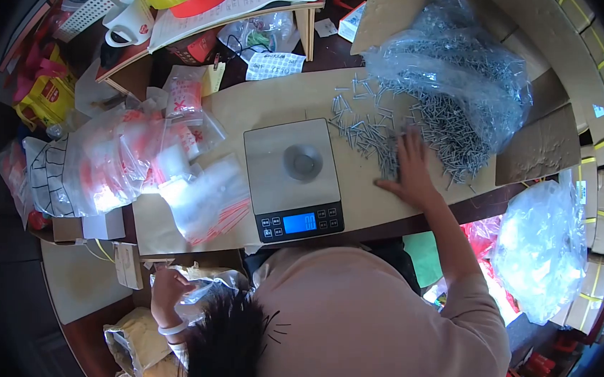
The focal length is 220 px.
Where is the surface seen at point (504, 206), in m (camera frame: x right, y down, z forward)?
(0.567, 0.057, 0.417)

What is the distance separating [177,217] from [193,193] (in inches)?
2.58

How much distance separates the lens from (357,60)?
448mm

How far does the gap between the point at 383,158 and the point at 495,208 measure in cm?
36.8

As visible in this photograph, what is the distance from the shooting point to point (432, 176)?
1.391 ft

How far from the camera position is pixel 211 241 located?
0.417 metres

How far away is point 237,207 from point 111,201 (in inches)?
11.77

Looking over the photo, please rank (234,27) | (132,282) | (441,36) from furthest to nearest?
(132,282)
(234,27)
(441,36)

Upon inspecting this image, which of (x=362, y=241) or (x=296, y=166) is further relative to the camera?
(x=362, y=241)

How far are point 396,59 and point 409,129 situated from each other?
0.550 ft

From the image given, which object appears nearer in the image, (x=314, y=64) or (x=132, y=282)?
(x=314, y=64)

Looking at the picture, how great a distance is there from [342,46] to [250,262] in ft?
1.881

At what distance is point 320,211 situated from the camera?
409 millimetres

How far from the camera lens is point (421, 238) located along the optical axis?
2.133 feet

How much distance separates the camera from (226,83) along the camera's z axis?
453mm

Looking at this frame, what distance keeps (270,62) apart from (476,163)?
523 mm

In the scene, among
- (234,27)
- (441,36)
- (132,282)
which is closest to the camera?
(441,36)

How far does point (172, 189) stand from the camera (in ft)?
1.350

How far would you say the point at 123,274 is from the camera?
0.534 metres

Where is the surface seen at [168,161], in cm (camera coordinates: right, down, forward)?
(-27.9, -5.4, 39.5)

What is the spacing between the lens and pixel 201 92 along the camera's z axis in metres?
0.449

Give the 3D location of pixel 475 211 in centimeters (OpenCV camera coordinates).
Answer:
(43.3, 6.2, 42.0)

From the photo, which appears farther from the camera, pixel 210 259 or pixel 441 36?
pixel 210 259
